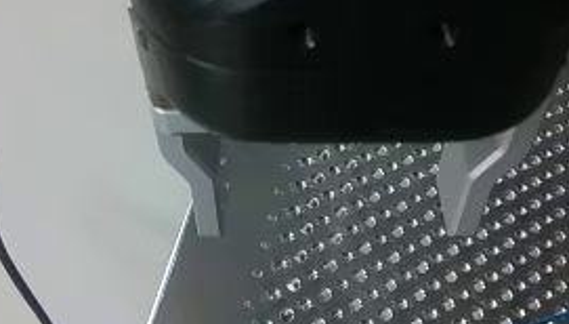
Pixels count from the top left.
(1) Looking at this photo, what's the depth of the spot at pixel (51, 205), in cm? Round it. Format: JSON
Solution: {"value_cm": 37}
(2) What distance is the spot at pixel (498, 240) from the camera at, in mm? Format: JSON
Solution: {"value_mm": 439}
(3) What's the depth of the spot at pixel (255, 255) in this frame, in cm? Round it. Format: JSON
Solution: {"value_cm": 39}
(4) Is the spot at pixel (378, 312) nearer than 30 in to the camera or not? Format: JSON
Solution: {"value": true}
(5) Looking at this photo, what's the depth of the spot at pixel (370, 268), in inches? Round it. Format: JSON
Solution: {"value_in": 16}
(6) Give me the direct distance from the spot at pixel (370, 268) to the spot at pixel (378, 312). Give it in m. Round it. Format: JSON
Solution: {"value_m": 0.03}
